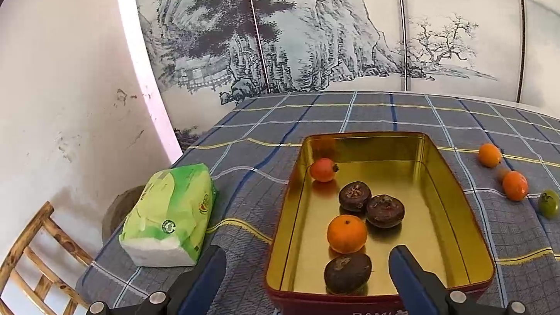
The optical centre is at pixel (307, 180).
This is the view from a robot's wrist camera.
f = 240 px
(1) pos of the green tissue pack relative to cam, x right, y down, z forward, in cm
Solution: (-15.0, 3.5, 22.8)
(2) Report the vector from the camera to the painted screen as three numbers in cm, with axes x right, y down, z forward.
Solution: (0.7, -54.2, 64.0)
